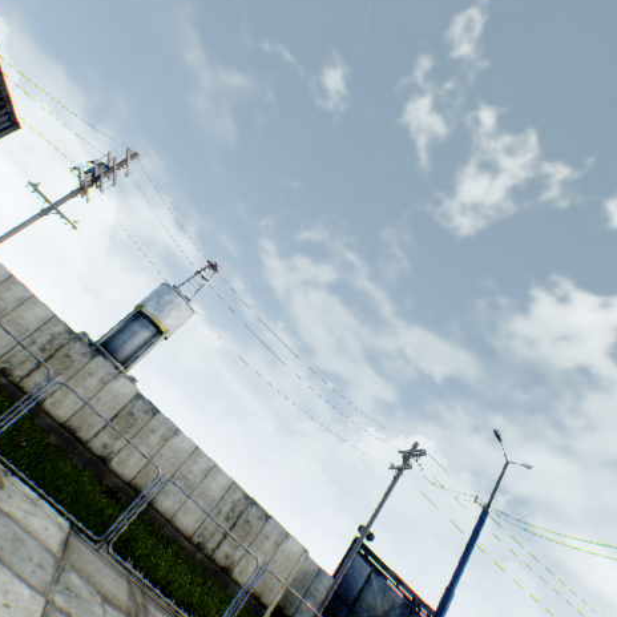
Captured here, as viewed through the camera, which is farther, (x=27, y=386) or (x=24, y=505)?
(x=27, y=386)

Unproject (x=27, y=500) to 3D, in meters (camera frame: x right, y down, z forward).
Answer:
(-6.26, 4.21, 10.08)

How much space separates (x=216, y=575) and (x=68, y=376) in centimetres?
1078

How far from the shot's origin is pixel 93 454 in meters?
18.7

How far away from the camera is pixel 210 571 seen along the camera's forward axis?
19.7m

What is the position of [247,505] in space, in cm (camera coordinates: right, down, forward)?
(-279, 912, 2086)

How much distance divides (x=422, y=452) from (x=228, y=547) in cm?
973

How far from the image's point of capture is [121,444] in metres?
19.2

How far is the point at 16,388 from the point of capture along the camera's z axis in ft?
59.1

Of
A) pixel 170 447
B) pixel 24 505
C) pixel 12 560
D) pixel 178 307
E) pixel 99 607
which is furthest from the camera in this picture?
pixel 178 307

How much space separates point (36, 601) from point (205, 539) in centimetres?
1444

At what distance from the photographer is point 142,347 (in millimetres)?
37437

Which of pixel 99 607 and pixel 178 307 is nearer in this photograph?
pixel 99 607

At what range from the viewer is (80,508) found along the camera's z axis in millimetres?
12762

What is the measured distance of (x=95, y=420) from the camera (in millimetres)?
18950

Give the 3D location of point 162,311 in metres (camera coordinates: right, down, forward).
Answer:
(-12.63, 0.05, 37.68)

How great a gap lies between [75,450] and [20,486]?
855 cm

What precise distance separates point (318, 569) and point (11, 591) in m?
21.9

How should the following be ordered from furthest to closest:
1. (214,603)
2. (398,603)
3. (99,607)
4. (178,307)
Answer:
(178,307), (398,603), (214,603), (99,607)

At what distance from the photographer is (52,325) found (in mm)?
18916

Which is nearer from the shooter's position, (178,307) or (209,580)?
(209,580)

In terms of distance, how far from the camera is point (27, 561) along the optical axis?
754cm

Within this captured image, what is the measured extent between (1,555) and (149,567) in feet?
23.0
